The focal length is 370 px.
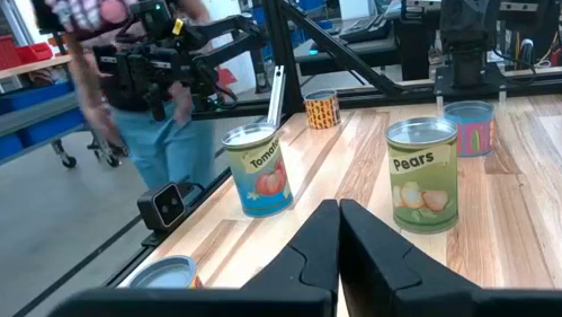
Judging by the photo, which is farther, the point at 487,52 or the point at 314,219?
the point at 487,52

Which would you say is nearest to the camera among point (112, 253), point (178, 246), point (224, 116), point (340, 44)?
point (178, 246)

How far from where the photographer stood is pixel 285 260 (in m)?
0.067

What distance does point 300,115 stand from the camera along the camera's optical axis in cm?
79.8

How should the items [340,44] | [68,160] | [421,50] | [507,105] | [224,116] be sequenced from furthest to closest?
[68,160] > [421,50] > [224,116] > [340,44] > [507,105]

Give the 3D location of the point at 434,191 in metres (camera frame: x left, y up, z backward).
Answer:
(-0.144, -0.031, -0.333)

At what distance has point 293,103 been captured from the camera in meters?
0.812

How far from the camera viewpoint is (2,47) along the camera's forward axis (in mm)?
2595

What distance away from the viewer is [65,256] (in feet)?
7.038

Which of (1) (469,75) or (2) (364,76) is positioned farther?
(2) (364,76)

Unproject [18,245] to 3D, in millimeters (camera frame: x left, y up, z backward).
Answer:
(1638, -542, -2380)

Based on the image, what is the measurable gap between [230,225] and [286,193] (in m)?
0.078

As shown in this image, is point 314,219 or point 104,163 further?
point 104,163

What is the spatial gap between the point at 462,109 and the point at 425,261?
18.82 inches

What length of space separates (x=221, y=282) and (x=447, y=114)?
358 mm

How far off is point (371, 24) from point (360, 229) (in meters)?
1.225

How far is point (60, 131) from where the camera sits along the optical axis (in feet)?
9.684

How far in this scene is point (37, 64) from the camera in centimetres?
272.0

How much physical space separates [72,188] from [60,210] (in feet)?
1.196

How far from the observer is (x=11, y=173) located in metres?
3.791

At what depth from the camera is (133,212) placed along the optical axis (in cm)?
247.0

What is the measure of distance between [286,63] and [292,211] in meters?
0.422

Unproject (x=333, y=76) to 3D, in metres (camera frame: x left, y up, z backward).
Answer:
(-0.161, 0.247, -1.088)
